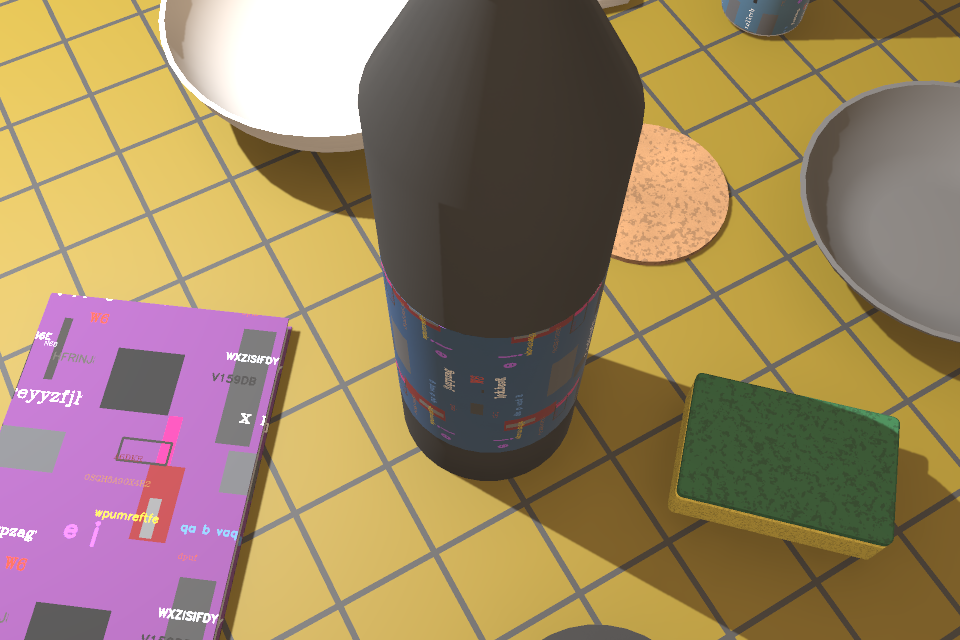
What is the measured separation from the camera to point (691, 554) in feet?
1.534

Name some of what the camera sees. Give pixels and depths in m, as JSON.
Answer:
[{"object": "bowl", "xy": [278, 64], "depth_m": 0.605}]

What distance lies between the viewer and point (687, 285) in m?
0.538

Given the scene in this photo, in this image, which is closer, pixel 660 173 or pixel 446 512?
pixel 446 512

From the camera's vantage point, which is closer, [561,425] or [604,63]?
[604,63]

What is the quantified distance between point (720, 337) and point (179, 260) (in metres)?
0.299

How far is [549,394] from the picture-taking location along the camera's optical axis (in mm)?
408

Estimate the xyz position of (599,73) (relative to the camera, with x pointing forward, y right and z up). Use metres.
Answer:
(0.270, 0.033, 0.068)

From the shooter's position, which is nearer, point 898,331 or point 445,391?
point 445,391

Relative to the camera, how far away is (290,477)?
48.4 centimetres

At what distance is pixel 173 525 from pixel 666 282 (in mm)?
285

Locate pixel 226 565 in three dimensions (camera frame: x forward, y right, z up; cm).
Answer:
(45.2, -11.7, -11.4)

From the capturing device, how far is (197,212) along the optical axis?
21.96 inches

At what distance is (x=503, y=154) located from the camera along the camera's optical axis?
0.269m

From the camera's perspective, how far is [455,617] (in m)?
0.453

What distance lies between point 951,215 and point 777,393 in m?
0.177

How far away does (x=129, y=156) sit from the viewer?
1.890 feet

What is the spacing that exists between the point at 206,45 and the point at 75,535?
0.949ft
